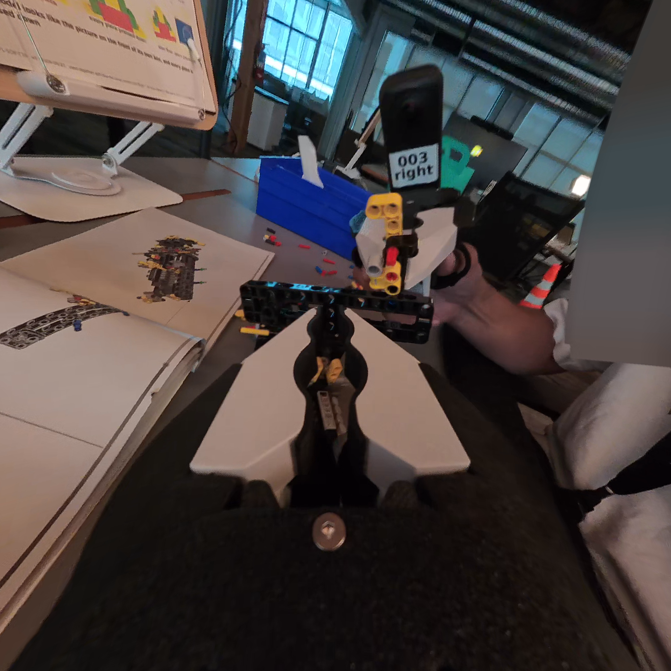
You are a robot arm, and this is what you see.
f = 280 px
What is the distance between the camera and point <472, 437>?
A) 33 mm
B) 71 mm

B)

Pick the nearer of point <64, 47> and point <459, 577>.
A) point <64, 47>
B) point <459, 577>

B)

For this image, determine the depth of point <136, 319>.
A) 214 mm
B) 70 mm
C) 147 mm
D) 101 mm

A)

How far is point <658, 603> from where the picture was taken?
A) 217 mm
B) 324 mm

A)

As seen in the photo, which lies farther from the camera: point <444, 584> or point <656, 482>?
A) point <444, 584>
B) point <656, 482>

B)

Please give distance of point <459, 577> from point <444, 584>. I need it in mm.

3 mm

